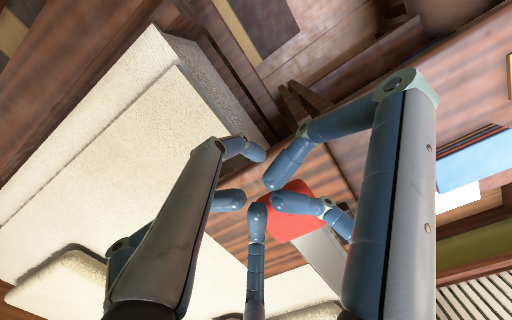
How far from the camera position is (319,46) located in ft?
3.180

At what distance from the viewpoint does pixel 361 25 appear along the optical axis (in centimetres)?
92.1

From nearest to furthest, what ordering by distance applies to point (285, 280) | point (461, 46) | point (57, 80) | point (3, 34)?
point (461, 46)
point (57, 80)
point (285, 280)
point (3, 34)

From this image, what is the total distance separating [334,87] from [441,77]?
0.373 meters

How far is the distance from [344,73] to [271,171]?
2.427ft

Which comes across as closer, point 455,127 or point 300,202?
point 300,202

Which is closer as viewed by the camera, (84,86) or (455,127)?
(455,127)

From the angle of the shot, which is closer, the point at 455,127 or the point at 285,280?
the point at 455,127

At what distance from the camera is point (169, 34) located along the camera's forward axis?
49.5 centimetres

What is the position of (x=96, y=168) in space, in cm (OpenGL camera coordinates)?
(-53.2, -2.8, -60.5)

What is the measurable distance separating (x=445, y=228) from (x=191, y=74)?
87.35 inches

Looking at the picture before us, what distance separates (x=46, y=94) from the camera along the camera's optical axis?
48.3 cm

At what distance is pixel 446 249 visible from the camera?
146.6 centimetres

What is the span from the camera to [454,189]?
441 mm

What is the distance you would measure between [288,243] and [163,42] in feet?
2.184

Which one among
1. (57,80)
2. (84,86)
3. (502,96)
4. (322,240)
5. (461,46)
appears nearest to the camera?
(322,240)

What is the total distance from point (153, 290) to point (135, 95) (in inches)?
24.28

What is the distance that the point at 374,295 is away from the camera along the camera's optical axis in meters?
0.033

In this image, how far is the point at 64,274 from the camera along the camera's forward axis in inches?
29.81

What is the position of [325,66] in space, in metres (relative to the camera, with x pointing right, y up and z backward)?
(0.389, 0.523, -1.013)

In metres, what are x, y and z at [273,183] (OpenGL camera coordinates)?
(0.010, -0.014, -0.108)

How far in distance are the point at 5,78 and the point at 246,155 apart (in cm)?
74.1

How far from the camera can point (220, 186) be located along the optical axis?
0.481m
